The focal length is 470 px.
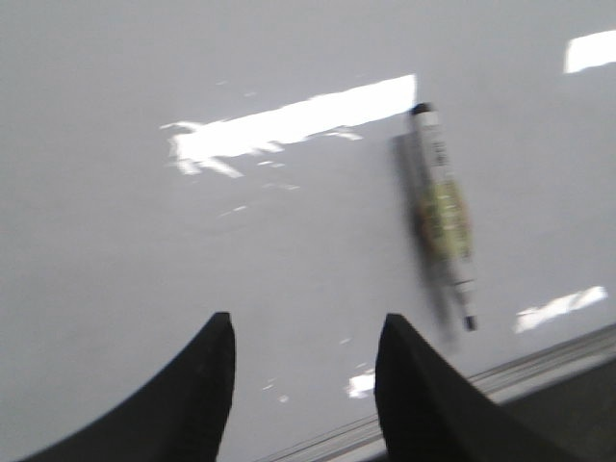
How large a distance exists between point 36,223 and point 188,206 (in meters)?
0.075

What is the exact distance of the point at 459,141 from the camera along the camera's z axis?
0.998 feet

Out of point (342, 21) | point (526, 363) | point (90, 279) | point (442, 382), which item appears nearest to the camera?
point (442, 382)

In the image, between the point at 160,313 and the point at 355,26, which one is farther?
the point at 355,26

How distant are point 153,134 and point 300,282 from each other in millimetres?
117

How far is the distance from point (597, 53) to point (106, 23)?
13.14 inches

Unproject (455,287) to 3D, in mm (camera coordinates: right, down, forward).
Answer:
(82, 42, 266)

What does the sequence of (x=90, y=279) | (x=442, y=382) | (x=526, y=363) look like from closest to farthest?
(x=442, y=382) → (x=90, y=279) → (x=526, y=363)

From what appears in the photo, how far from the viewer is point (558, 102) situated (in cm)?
32.8

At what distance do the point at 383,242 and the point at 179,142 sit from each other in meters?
0.130

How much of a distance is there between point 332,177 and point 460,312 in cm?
10.7

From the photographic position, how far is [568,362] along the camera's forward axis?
0.898ft

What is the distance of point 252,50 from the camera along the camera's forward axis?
29.2cm

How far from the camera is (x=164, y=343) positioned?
0.240m

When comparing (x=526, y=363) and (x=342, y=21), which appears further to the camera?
(x=342, y=21)

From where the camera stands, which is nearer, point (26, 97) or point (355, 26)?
point (26, 97)

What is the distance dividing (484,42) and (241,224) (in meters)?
0.211

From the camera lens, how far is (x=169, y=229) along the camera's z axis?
25.5cm

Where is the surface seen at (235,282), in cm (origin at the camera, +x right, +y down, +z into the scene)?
(-3.9, 3.8, 25.4)

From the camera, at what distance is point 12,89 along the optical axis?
0.846 feet

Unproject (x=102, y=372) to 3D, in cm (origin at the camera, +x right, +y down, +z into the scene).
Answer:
(-10.0, 7.8, 23.2)

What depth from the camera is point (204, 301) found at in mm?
249

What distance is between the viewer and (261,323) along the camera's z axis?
25.1 centimetres
